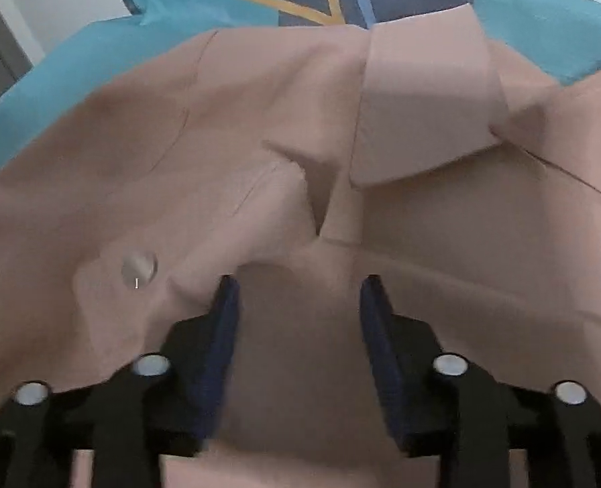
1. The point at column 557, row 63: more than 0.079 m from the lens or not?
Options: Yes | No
Yes
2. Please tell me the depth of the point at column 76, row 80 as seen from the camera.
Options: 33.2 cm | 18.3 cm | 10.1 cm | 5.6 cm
33.2 cm
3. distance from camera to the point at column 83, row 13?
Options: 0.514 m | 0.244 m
0.514 m
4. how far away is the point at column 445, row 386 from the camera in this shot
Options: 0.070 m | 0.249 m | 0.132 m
0.070 m
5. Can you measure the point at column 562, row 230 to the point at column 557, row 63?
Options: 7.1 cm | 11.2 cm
11.2 cm
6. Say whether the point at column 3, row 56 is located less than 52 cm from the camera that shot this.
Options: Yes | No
No
